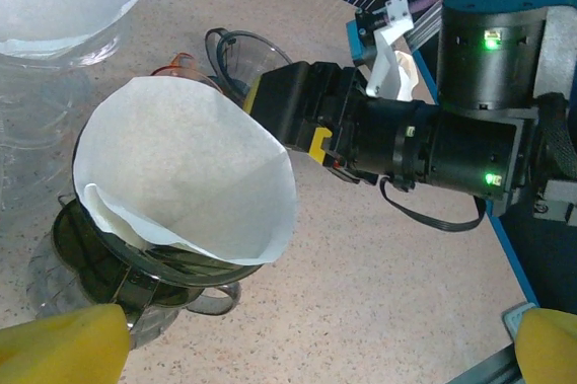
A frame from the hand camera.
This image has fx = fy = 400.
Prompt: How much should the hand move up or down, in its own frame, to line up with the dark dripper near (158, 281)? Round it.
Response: 4 centimetres down

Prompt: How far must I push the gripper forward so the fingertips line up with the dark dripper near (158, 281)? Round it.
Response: 6 centimetres

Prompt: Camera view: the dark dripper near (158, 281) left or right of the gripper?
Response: left

